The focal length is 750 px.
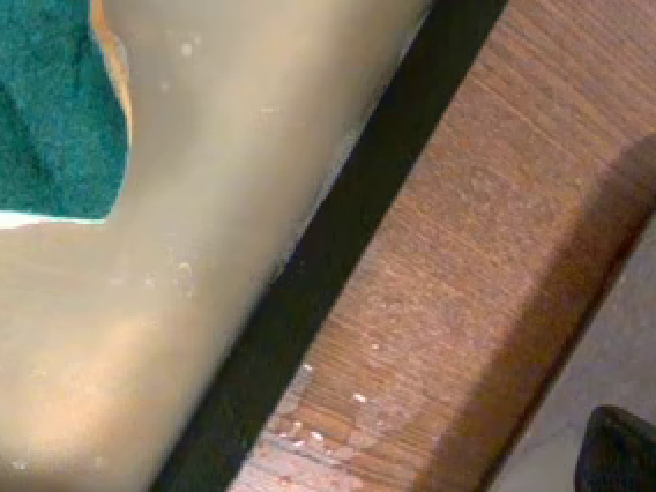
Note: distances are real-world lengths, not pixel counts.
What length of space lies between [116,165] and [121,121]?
0.013 metres

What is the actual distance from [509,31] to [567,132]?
0.158 feet

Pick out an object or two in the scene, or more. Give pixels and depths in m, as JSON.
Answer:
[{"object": "small black tray", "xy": [373, 188], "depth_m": 0.250}, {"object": "sponge", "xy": [10, 3], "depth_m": 0.190}]

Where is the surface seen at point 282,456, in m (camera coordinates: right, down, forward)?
(-0.018, 0.077, 0.283)

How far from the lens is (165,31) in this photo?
23.8cm

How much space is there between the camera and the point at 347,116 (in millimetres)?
269

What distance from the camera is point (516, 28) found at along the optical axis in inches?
11.76

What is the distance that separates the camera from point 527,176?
31.0cm

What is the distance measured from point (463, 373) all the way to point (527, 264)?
5.1 cm

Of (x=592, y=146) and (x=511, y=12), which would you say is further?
(x=592, y=146)

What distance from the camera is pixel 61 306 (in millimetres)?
237

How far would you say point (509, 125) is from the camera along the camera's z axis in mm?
304

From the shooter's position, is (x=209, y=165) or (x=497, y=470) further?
(x=497, y=470)

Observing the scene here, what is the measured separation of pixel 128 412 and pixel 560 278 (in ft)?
0.593

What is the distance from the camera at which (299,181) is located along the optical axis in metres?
0.265

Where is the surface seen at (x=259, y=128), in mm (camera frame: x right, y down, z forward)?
(-24, -41, 256)

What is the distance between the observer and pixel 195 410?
261 millimetres

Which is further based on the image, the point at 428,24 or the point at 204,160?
the point at 428,24
